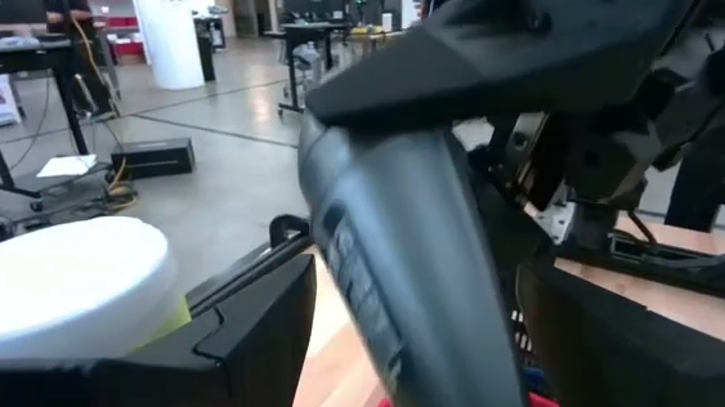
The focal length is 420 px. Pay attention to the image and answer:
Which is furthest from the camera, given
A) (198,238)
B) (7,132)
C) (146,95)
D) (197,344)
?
(146,95)

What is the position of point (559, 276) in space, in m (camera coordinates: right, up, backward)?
(0.043, -0.016, -0.090)

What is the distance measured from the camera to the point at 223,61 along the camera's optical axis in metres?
6.02

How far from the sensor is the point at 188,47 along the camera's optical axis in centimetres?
499.5

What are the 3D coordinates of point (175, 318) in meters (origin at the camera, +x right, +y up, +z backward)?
(-0.100, -0.062, -0.227)

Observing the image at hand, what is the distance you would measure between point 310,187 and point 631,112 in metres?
0.10

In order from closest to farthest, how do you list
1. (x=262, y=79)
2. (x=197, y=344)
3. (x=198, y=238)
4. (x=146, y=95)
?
(x=197, y=344) < (x=198, y=238) < (x=146, y=95) < (x=262, y=79)

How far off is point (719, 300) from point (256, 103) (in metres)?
4.82

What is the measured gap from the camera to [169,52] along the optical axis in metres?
4.92

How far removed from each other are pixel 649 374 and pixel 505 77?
0.06m

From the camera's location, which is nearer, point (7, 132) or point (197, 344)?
point (197, 344)

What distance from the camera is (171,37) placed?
15.998 feet

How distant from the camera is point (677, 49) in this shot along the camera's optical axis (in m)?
0.12

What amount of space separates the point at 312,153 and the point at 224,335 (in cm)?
4.3

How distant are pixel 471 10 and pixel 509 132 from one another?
68mm

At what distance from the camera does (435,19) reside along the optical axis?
10.0 centimetres

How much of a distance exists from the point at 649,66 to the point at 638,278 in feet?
1.79

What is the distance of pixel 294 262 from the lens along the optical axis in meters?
0.10

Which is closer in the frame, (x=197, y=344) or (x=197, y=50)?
(x=197, y=344)

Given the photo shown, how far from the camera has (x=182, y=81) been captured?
16.700ft

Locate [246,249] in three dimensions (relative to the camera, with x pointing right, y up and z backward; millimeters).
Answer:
(-625, -247, -2286)

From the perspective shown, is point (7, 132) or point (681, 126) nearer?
point (681, 126)

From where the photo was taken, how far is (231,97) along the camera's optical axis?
16.590 ft
